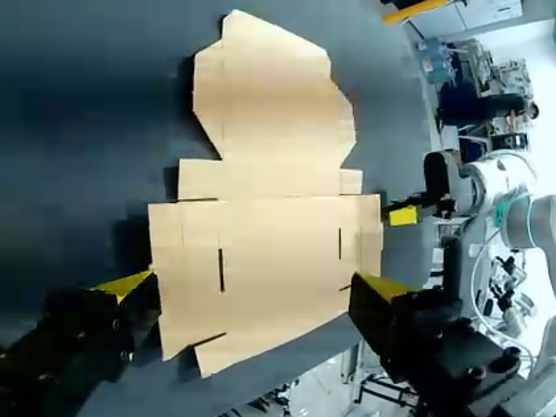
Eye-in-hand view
Q1. Where along the depth axis is the point at (329, 9), counting from the camera? Use a full sentence.
A1. The point at (329, 9) lies at roughly 393 mm from the camera.

Q2. How far is the point at (118, 169) to the point at (196, 29)? Use a full sentence.
A2. A string stretched from the point at (118, 169) to the point at (196, 29) would measure 164 mm.

Q3. distance from camera to the point at (320, 346)? Use a full sentence.
A3. The range from the camera to the point at (320, 346) is 374 mm.

Q4. Camera distance of the point at (196, 29)? Use a full sentence.
A4. The distance between the camera and the point at (196, 29) comes out to 233 mm.

Q5. At what distance from the camera does the point at (349, 148) appear? Use a full sentence.
A5. The distance between the lens and the point at (349, 148) is 401 mm.

Q6. Kindly provide the distance between the point at (169, 329) and the point at (312, 384). Use a full sentence.
A6. Measured in 3D, the distance from the point at (169, 329) to the point at (312, 384) is 1785 mm.

Q7. Depth of the point at (169, 329) from the viewer? Use a full sentence.
A7. The point at (169, 329) lies at roughly 220 mm from the camera.

